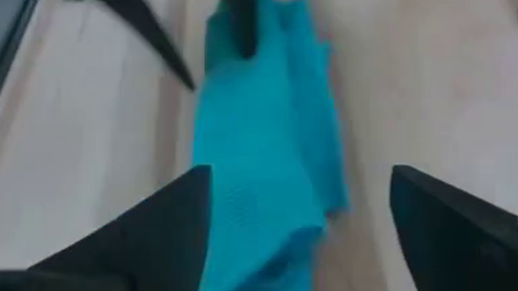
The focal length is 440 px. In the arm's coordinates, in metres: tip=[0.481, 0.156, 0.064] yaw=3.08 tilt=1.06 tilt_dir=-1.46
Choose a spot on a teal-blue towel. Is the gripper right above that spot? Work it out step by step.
Teal-blue towel: pixel (265, 144)
Going straight down, the gripper lands at: (344, 277)
Error right in the image ~ -0.026 m
Error up in the image ~ 0.053 m
Image right, in the arm's axes = (cos(yaw), sin(yaw)) = (cos(3.08), sin(3.08)) = (-0.998, 0.062)
Image up, in the arm's axes = (-sin(yaw), cos(yaw)) = (-0.062, -0.998)
Move = error right * image right + error up * image up = -0.026 * (-0.998, 0.062) + 0.053 * (-0.062, -0.998) = (0.023, -0.055) m
Target = tip + move = (0.481, 0.156) + (0.023, -0.055) = (0.504, 0.101) m
Distance to move = sqrt(0.023**2 + (-0.055)**2) = 0.060 m
Lined up (within 0.02 m)? 0.060 >= 0.02, so no
